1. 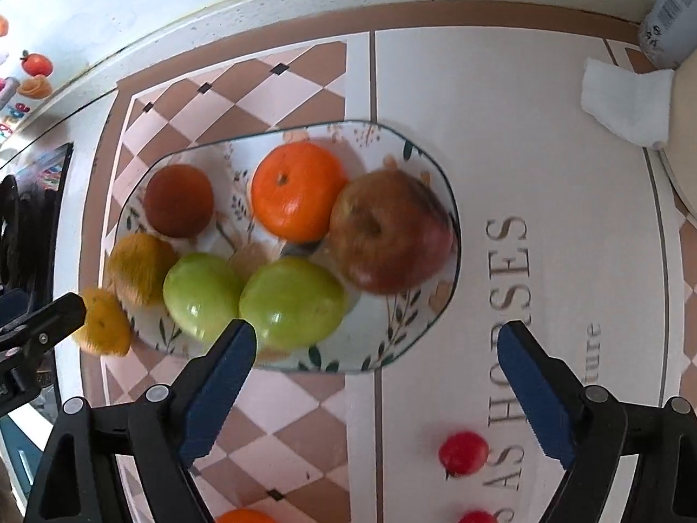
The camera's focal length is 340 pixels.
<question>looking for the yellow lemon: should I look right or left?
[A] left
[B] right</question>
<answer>A</answer>
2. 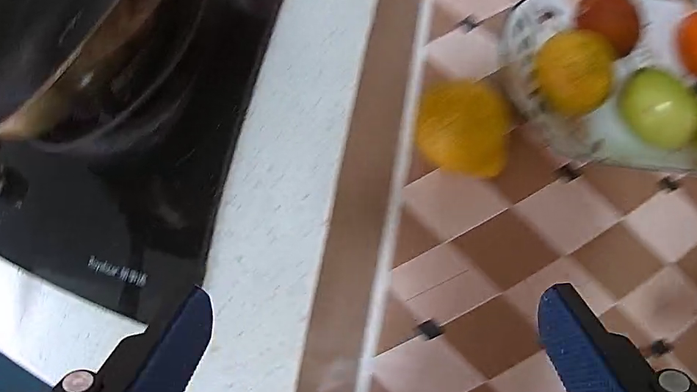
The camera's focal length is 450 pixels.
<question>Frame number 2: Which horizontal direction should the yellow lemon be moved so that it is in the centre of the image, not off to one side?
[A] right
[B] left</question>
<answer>B</answer>
